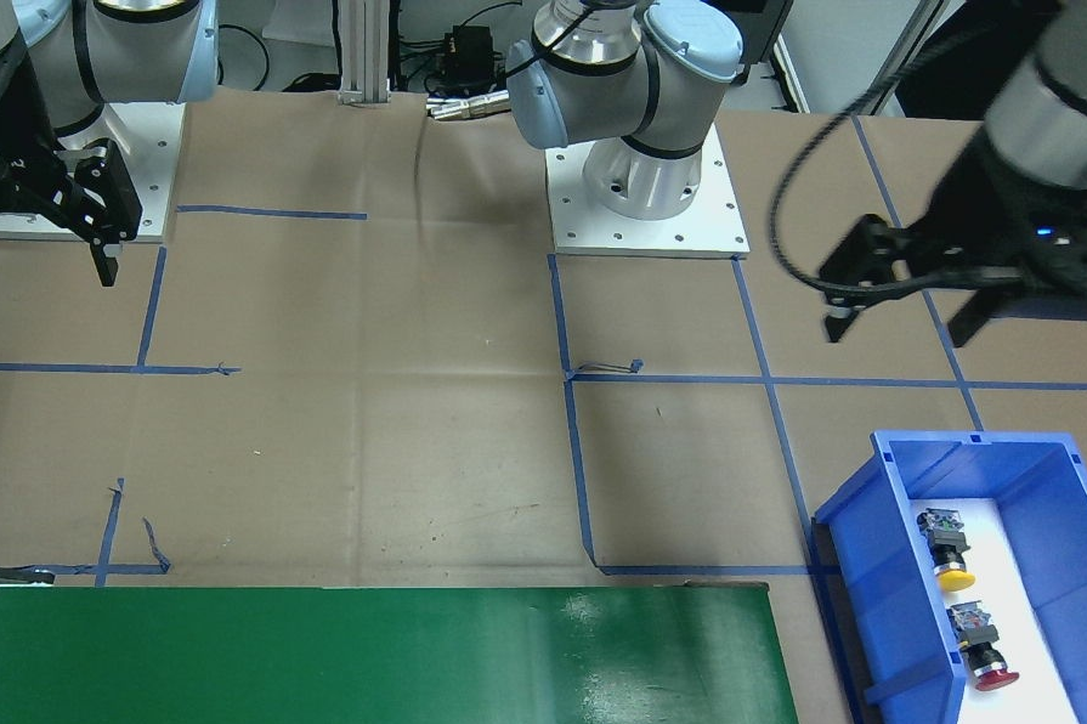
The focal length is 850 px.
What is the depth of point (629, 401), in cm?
97.7
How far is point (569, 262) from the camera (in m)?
1.08
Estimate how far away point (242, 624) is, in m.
0.75
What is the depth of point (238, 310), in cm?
101.1
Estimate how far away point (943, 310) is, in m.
1.07
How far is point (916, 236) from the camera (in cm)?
52.3
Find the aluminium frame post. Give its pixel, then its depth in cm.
(363, 24), 108.9 cm
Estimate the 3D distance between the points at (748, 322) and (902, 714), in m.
0.48
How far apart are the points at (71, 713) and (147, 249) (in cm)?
58.0
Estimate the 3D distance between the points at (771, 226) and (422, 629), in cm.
74.2
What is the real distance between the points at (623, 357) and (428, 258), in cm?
27.4
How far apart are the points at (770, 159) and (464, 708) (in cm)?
90.7
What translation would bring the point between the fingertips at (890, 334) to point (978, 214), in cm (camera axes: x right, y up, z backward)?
-2.2, 5.2, 12.9
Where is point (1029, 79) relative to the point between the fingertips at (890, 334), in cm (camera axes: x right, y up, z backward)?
-2.4, 10.9, 17.3
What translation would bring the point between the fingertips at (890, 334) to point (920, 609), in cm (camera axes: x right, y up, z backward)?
10.3, -22.5, -13.9
